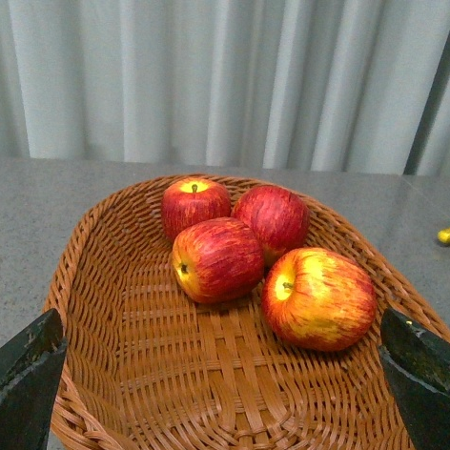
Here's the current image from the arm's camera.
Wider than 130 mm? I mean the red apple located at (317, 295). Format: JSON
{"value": false}
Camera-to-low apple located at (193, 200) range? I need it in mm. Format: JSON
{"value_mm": 338}
